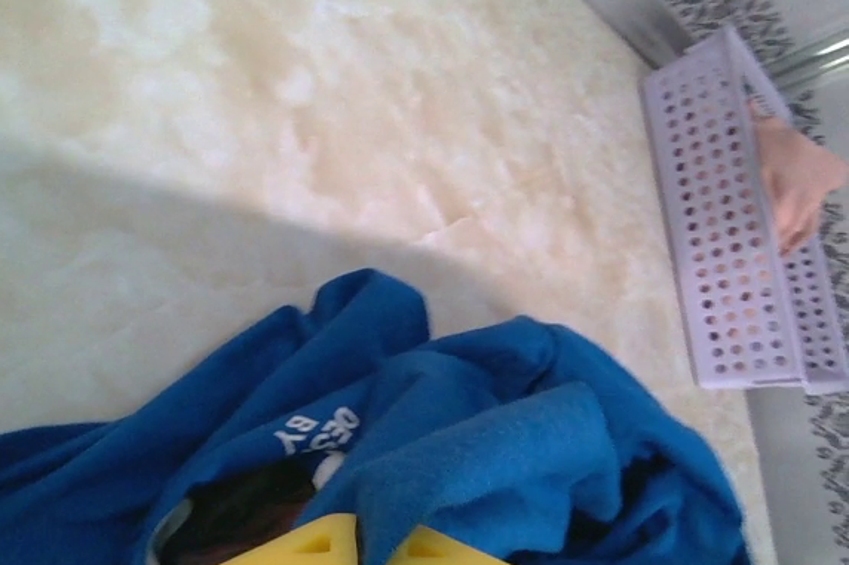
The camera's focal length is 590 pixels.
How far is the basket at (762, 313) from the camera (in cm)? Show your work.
Real size ≈ 31.5 cm
Edge pixels: (707, 38), (774, 385)
Apparent size = √((774 − 707)² + (385 − 38)²) = 353 px
Distance from the camera = focal length × real size / apparent size = 590 × 31.5 / 353 = 52.6 cm
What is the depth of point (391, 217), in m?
0.279
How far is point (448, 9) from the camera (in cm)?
35.1
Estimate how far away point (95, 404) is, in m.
0.171
